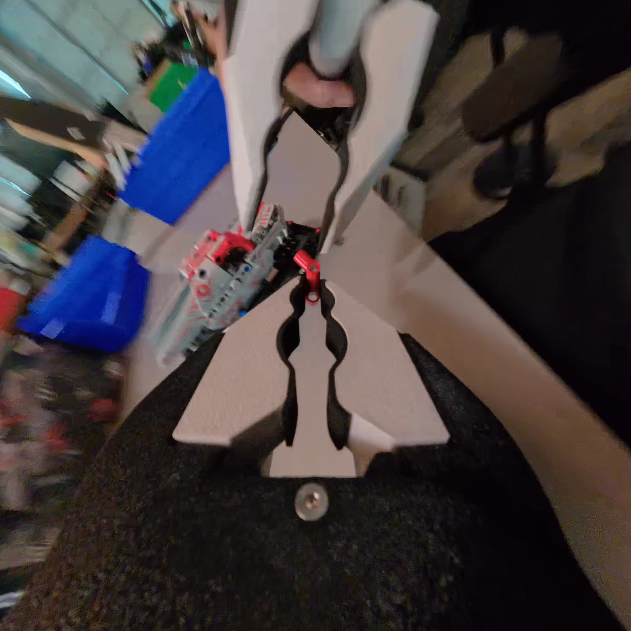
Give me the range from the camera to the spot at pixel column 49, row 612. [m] Roughly 0.041 m
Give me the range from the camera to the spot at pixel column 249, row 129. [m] Roughly 0.112 m
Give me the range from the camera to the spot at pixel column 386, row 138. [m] Roughly 0.119 m
